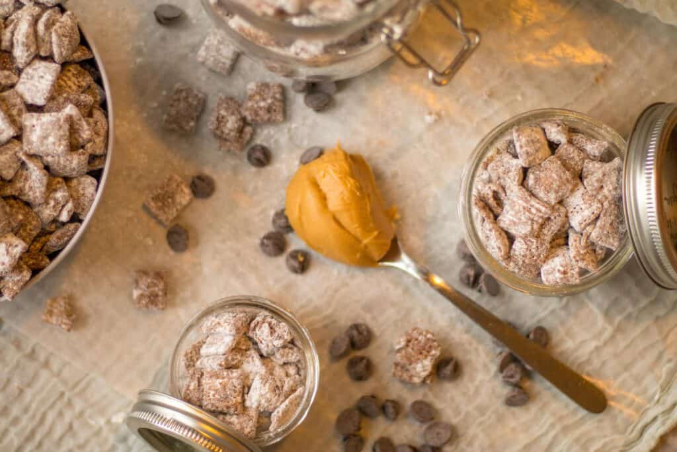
Tell me the width of the brown cereal piece seen at [416, 357] in the real world. 1.7cm
Hey, how wide's the sugar-dusted cereal square seen at [531, 145]? 1.6cm
Width of the peanut butter dollop seen at [340, 209] greater than 8cm? (Y/N) N
For a 20cm opening, is the glass jar rim seen at [469, 220] narrow enough? (Y/N) Y
